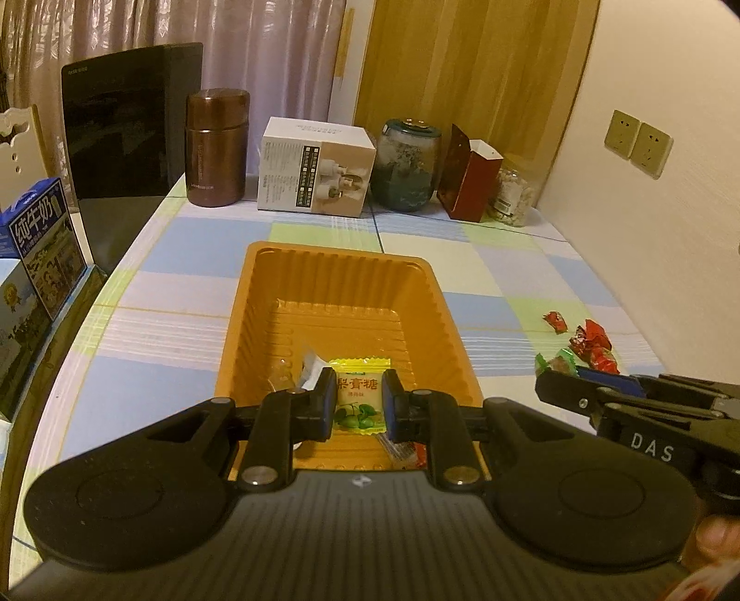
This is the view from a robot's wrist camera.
Question: Does the camera see point (x=503, y=199) from a shorter distance than the tray at (x=340, y=296)?
Answer: no

Question: What depth would a depth sensor at the camera report for point (x=326, y=280) in inches?
Answer: It's about 15.9 inches away.

Question: Range to the yellow candy at (x=358, y=403) in inches?
Answer: 5.4 inches, roughly.

Question: Depth estimate for point (x=622, y=418), please. I need it in inches.
Answer: It's about 4.2 inches away.

